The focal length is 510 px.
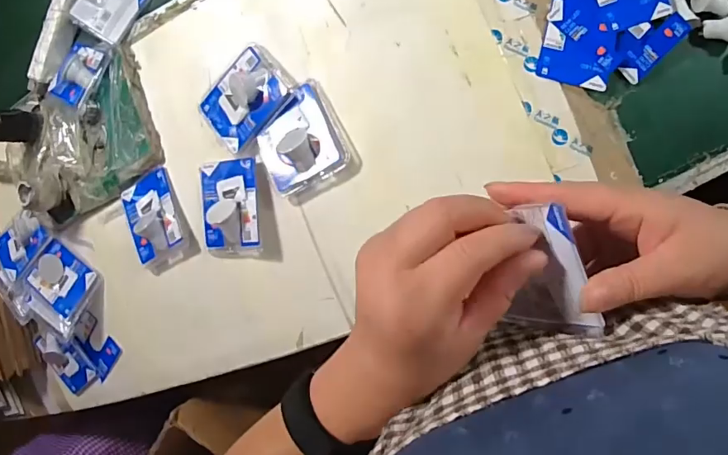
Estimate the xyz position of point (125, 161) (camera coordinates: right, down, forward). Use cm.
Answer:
(-28.3, -6.2, 54.3)

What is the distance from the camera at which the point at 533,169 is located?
47.8 centimetres

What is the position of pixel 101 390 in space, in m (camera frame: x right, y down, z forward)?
(-0.374, 0.233, 0.611)

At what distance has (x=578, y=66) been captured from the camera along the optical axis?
1.487ft

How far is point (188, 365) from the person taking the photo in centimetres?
57.5

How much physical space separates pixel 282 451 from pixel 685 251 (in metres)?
0.256

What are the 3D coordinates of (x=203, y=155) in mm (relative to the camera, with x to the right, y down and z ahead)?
(-180, -71, 537)

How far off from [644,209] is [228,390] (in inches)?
20.05

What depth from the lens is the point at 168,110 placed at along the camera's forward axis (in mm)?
544

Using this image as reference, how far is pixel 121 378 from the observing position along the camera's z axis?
60.2cm

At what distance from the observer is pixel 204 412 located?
572 mm

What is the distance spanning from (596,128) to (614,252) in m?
0.239

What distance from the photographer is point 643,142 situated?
0.458m

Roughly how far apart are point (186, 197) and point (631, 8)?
0.517 m

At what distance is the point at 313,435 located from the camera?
0.288 metres

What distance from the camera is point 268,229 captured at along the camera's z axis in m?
0.533
